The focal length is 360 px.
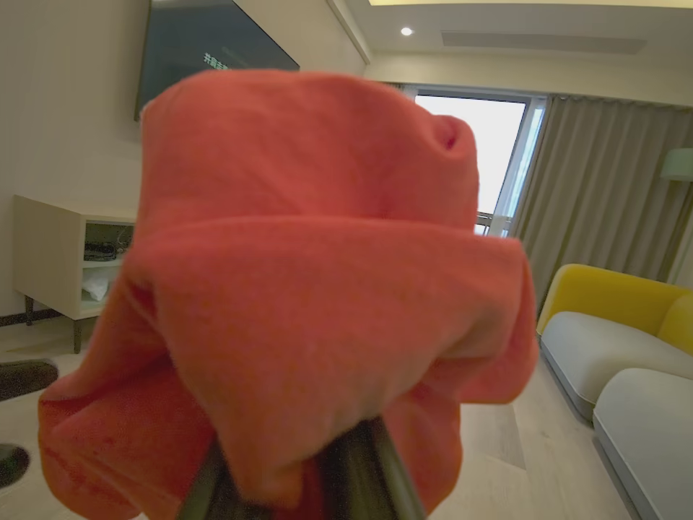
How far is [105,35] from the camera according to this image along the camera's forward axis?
1243 mm

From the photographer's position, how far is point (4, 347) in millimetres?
1050

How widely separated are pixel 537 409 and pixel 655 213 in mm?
2487

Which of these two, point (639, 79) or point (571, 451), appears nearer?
point (571, 451)

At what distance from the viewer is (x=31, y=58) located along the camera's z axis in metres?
1.040

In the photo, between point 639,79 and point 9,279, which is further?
point 639,79

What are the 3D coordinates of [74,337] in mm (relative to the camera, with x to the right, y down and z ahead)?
(-935, 270, 1126)

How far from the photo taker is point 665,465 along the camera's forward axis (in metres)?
0.999

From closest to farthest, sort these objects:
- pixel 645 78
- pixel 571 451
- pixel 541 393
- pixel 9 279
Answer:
pixel 9 279 → pixel 571 451 → pixel 541 393 → pixel 645 78

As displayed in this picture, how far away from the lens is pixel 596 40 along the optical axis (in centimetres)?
289.4

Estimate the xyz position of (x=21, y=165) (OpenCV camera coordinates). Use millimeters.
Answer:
(-1119, -327, 1091)

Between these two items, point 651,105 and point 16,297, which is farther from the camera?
point 651,105

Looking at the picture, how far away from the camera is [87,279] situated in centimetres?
113.8

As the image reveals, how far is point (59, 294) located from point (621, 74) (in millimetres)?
4083

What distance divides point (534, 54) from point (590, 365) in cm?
278.8

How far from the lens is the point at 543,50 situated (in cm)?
317.2

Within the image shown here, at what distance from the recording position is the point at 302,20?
2.405 meters

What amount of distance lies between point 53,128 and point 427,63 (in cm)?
330.0

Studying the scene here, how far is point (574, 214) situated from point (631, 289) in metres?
1.089

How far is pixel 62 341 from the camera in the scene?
1.194 meters

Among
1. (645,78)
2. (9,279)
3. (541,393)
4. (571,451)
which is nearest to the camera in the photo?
(9,279)

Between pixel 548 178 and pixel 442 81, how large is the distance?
1.310 m

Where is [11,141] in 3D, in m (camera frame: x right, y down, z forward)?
(-1.115, -0.397, 1.048)
